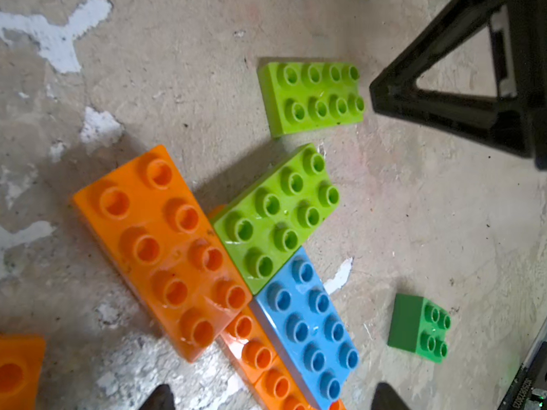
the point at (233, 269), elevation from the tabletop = 0.017 m
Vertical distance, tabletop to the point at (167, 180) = 0.019 m
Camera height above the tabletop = 0.132 m
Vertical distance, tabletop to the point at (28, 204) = 0.000 m
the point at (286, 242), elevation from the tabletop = 0.017 m
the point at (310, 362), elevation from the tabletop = 0.021 m
